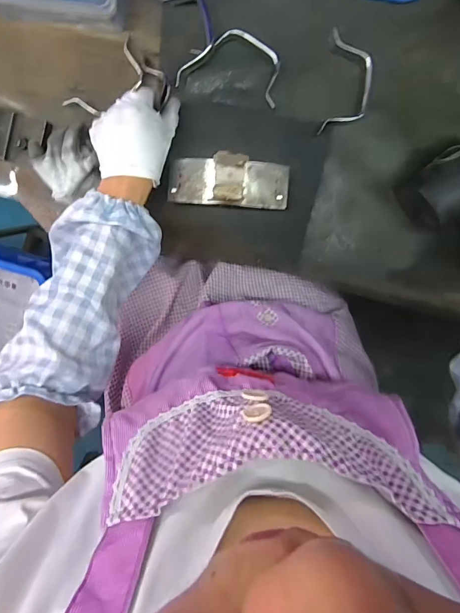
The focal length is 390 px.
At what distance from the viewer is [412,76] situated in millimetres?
465

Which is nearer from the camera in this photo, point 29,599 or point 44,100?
point 29,599

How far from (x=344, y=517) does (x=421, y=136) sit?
42.7 centimetres

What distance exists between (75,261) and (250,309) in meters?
0.217

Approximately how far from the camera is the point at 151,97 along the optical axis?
379 millimetres

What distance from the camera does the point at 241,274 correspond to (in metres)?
0.574

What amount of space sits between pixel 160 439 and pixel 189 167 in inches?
11.01

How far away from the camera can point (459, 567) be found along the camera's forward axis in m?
0.236

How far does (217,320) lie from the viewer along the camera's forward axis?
0.493m

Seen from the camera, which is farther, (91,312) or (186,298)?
(186,298)

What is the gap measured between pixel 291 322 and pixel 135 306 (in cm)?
21.9

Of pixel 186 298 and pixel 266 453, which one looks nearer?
pixel 266 453

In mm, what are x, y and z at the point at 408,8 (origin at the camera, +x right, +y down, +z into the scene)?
(215, -360, 435)

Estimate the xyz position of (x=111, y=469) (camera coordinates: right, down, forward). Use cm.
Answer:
(-8.5, 10.9, 28.8)

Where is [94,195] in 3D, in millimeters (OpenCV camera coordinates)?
(-140, -114, 366)

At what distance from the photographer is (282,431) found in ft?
0.875

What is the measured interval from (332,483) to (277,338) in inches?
8.63

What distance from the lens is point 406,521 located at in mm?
253

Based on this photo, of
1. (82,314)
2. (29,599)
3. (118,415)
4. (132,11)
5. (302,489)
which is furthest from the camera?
(132,11)

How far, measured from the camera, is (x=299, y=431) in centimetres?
26.8

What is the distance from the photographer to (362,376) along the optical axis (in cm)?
55.1

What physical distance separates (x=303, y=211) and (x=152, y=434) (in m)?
0.322

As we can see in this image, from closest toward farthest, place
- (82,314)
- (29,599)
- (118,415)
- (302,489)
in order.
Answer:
1. (29,599)
2. (302,489)
3. (118,415)
4. (82,314)
